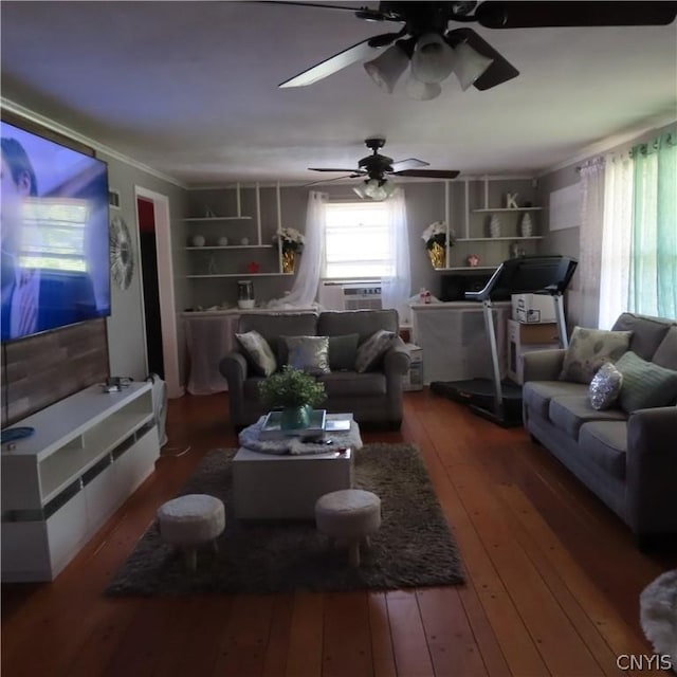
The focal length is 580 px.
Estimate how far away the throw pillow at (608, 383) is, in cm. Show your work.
Edge pixels: (613, 363), (597, 410)
Real size ≈ 30.1 cm
Size in the image = √((613 − 597)² + (410 − 363)²) = 50 px
Distance from the camera = focal length × real size / size in the image = 580 × 30.1 / 50 = 349.2 cm
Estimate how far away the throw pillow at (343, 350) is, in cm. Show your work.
Edge pixels: (343, 334), (343, 371)
Real size ≈ 32.1 cm
Size in the image = 371 − 334 = 37 px
Distance from the camera = focal length × real size / size in the image = 580 × 32.1 / 37 = 503.2 cm
